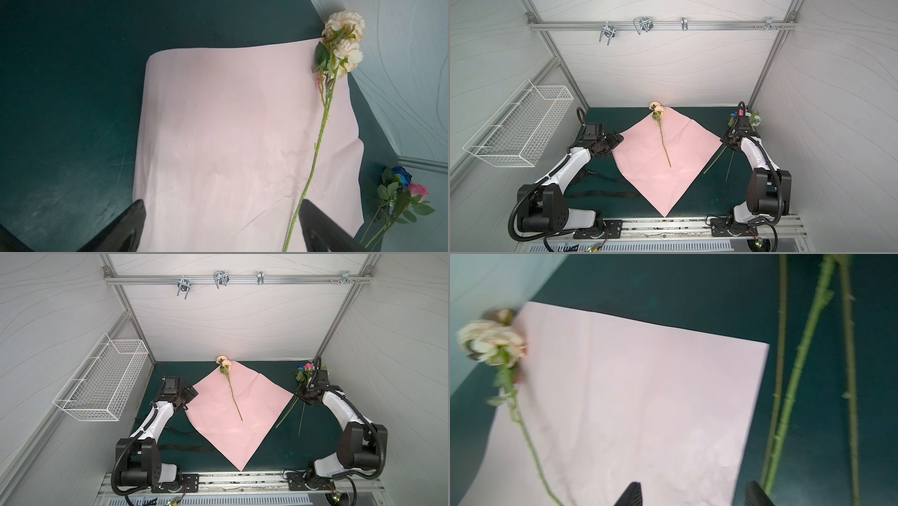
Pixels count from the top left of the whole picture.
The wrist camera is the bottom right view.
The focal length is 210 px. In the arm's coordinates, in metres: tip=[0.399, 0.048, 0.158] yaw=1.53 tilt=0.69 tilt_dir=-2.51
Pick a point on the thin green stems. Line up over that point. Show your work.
Thin green stems: at (801, 358)
Spot straight below the gripper: (747, 433)
Error right in the image: about 0.055 m
Error up in the image: about 0.074 m
Image right, in the arm's axes = (cos(yaw), sin(yaw)) = (cos(1.53), sin(1.53)) = (0.041, 0.999)
Image up, in the arm's axes = (-sin(yaw), cos(yaw)) = (-0.999, 0.041)
Move = error right * image right + error up * image up = 0.055 * (0.041, 0.999) + 0.074 * (-0.999, 0.041) = (-0.072, 0.058) m
Goal = tip + move = (0.399, 0.048) + (-0.072, 0.058) = (0.327, 0.106) m
Length of the move = sqrt((-0.072)^2 + 0.058^2) = 0.092 m
Lined up to begin with (within 0.02 m)? 0.092 >= 0.02, so no
